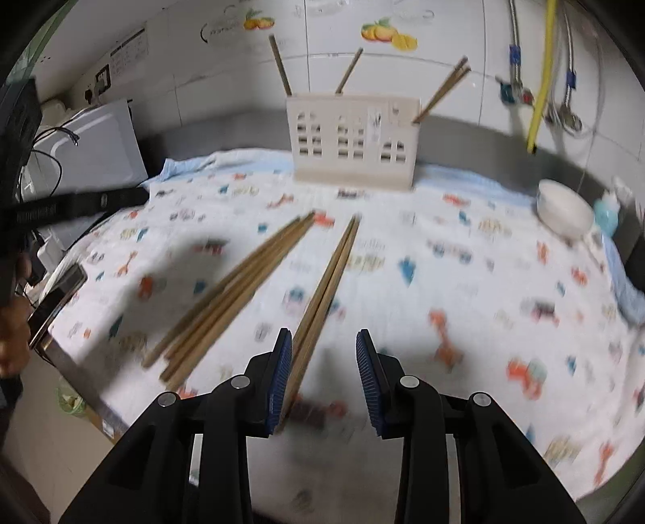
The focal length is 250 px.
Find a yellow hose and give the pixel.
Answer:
(544, 82)

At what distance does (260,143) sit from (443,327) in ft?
1.531

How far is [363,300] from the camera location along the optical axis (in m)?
0.209

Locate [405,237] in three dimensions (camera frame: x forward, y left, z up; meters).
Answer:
(0.268, -0.094, 0.041)

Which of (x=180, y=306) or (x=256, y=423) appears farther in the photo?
(x=180, y=306)

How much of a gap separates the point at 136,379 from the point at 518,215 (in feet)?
1.772

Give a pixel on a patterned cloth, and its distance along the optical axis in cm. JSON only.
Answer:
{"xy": [444, 282], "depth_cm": 21.7}

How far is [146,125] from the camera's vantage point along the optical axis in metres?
0.459

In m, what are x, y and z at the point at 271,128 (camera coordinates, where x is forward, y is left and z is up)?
(0.422, 0.099, 0.287)

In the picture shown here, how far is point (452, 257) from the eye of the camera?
9.50 inches

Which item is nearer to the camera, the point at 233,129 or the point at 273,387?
the point at 273,387

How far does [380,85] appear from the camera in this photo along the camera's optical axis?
1.140 feet

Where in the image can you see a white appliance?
(93,153)

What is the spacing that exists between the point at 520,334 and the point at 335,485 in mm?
195

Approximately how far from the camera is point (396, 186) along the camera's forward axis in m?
0.349

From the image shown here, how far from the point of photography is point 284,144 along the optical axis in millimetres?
442

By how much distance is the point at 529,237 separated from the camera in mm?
265

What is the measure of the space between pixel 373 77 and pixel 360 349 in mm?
459

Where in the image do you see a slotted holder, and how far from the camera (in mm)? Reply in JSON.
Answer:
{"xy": [355, 139], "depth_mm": 309}

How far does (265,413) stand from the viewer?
6.6cm

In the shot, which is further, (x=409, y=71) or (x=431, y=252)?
(x=409, y=71)
